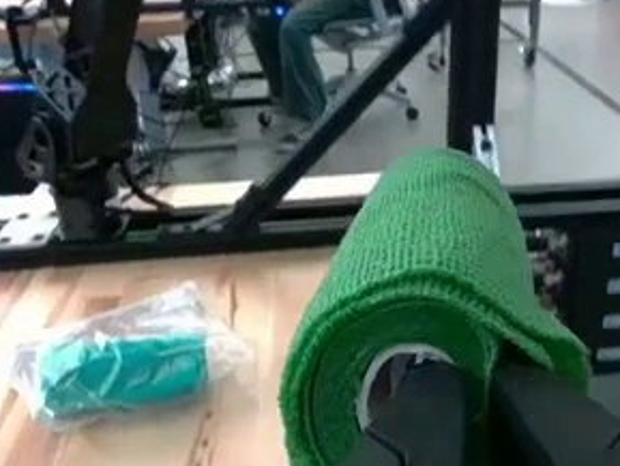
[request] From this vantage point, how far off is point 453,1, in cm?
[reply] 58 centimeters from the camera.
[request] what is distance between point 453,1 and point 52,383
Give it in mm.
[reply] approx 419 millimeters
